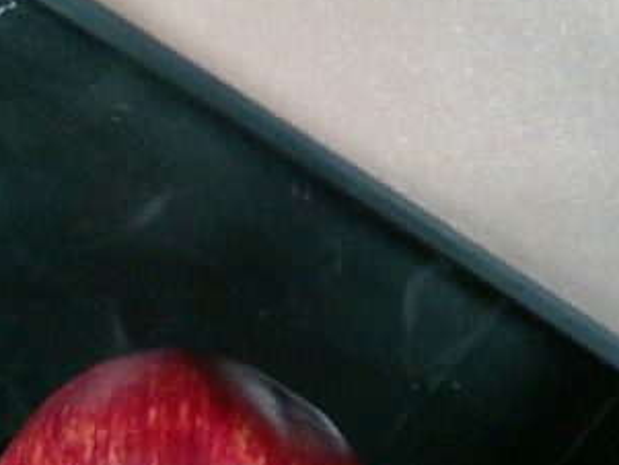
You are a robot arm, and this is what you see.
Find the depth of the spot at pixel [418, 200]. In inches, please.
approximately 8.3 inches

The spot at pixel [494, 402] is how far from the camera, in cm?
approximately 22.6 centimetres

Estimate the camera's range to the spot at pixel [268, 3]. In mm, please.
approximately 196 millimetres

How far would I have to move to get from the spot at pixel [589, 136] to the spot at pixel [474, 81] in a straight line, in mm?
approximately 34 millimetres

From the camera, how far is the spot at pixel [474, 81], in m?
approximately 0.205 metres

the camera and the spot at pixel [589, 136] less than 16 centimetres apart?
no

